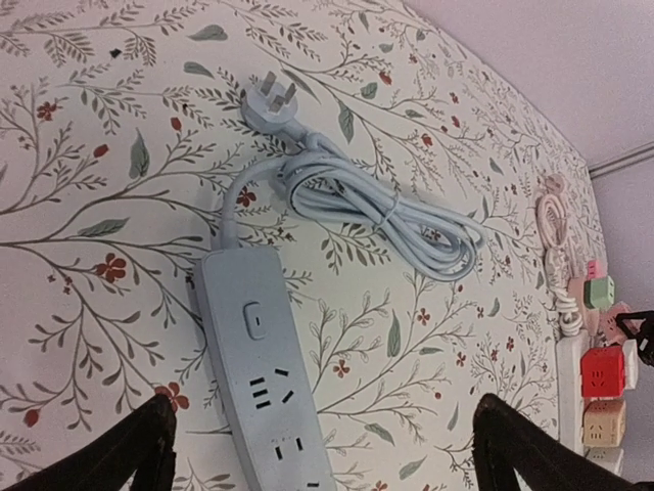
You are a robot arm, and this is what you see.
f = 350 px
The real-world distance between the point at (448,378) and the point at (176,350) is approximately 21.7 centimeters.
Measured from the camera, the point at (448,378) is 26.8 centimeters away.
Seen from the camera, the point at (176,350) lies at a depth of 16.9 centimeters.
Between the point at (151,463) and the point at (445,105), the nearer to the camera turns out to be the point at (151,463).
From where the picture was taken, the point at (458,256) is about 27.9 centimeters away.
